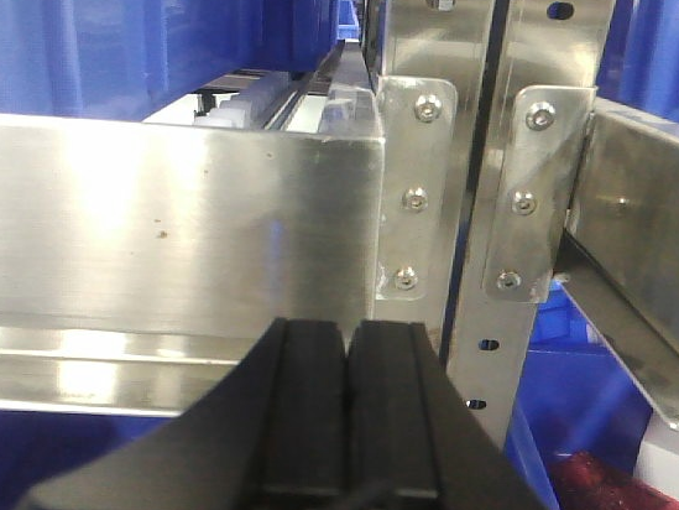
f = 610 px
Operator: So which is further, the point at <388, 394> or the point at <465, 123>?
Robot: The point at <465, 123>.
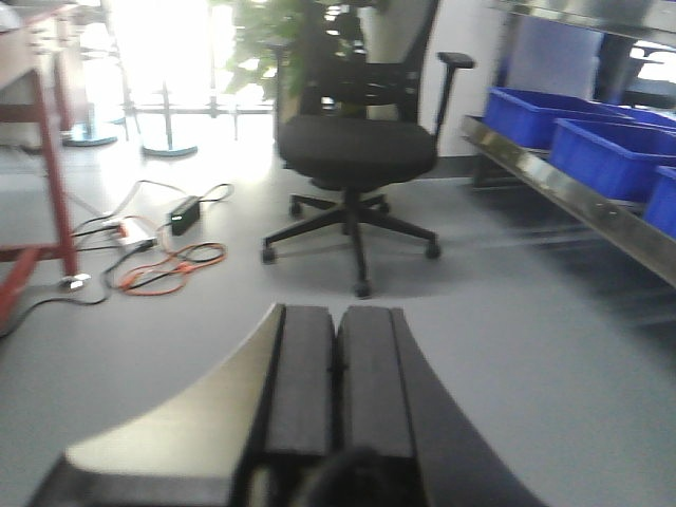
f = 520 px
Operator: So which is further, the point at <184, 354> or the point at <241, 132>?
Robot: The point at <241, 132>.
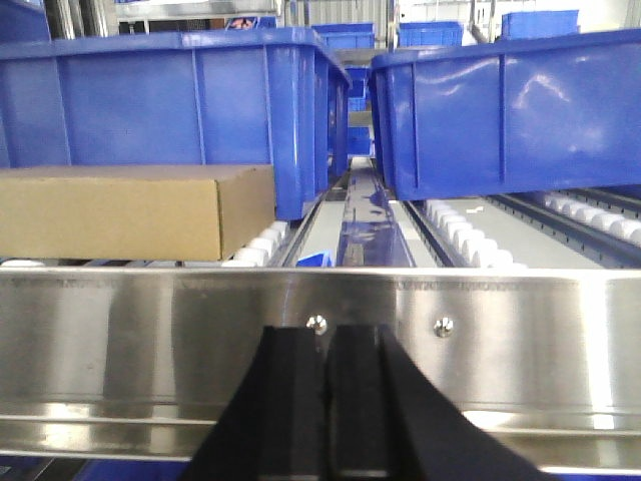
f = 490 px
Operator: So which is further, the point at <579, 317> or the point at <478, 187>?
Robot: The point at <478, 187>.
